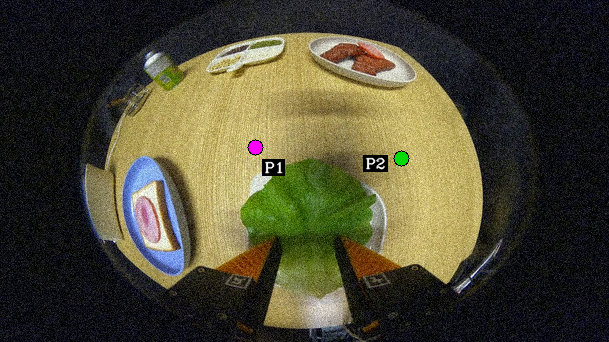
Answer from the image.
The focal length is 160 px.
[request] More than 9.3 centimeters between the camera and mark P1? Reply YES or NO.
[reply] YES
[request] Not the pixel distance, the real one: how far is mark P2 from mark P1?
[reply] 17.3 centimeters
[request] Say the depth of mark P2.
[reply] 16.4 centimeters
